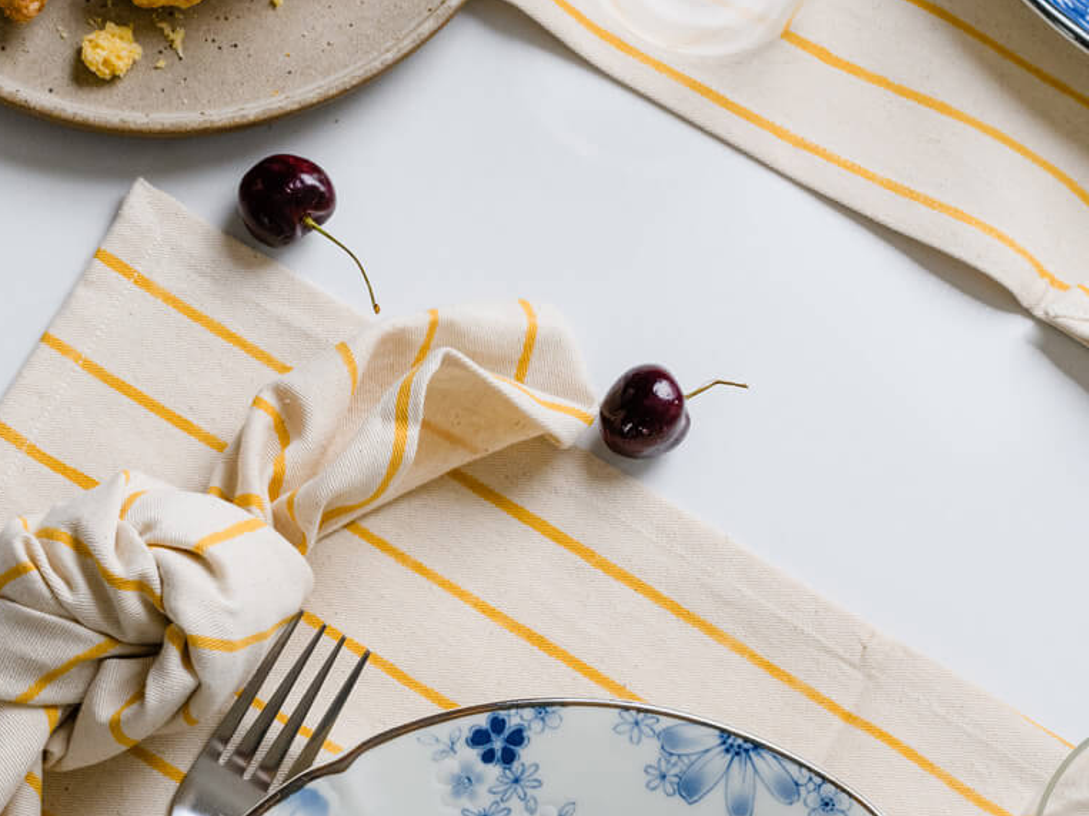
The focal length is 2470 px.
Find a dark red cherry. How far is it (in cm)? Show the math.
Pixel: (290, 204)
Opposite edges: (250, 167), (380, 304)
Apparent size = √((380 − 250)² + (304 − 167)²) = 189 px
Actual size ≈ 4.4 cm
Depth = focal length × actual size / apparent size = 2470 × 4.4 / 189 = 57.5 cm
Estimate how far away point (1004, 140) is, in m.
0.61
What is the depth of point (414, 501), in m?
0.59
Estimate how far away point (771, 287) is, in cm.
60.9
